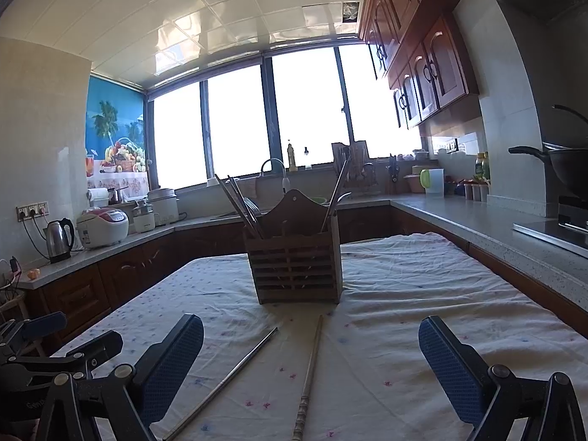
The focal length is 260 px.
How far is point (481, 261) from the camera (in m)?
0.477
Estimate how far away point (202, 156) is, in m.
2.240
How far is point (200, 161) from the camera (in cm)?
225.0
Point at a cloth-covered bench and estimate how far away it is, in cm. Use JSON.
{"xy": [450, 288], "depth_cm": 37.4}
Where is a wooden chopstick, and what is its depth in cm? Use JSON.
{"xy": [306, 390], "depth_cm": 22.2}
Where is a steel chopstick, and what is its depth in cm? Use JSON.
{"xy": [219, 385], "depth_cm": 23.0}
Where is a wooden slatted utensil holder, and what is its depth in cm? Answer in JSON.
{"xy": [298, 263], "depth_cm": 40.7}
